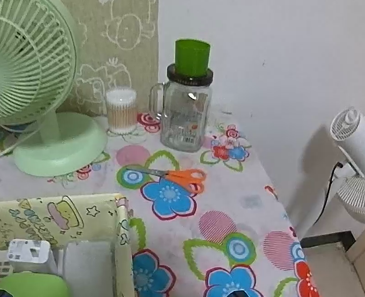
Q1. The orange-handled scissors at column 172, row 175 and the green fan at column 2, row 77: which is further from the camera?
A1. Probably the orange-handled scissors.

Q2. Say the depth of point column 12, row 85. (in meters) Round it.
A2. The camera is 0.27 meters from point column 12, row 85.

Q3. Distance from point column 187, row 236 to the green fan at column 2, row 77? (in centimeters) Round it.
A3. About 30 centimeters.

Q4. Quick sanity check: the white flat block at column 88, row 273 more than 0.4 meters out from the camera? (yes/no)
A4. no

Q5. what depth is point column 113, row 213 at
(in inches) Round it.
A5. Its depth is about 11 inches.

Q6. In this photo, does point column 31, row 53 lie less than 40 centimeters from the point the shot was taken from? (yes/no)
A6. yes

